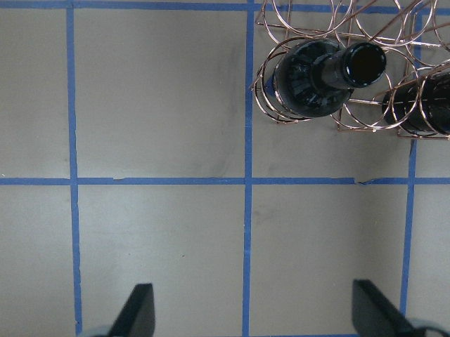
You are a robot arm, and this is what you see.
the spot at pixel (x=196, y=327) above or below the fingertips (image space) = below
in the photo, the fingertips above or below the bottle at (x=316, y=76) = below
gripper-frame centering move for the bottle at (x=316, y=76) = 6.0 centimetres right, 12.2 centimetres up
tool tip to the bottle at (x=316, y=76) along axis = 11.1 centimetres
